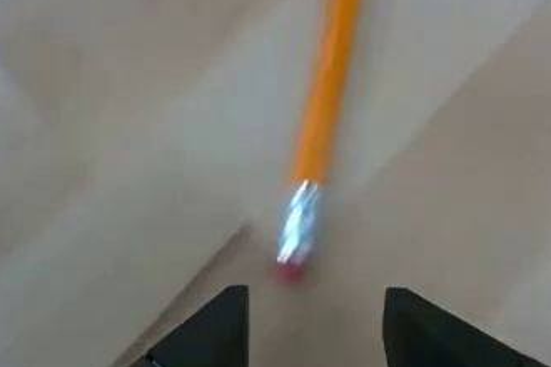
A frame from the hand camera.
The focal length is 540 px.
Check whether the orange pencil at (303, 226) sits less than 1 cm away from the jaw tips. no
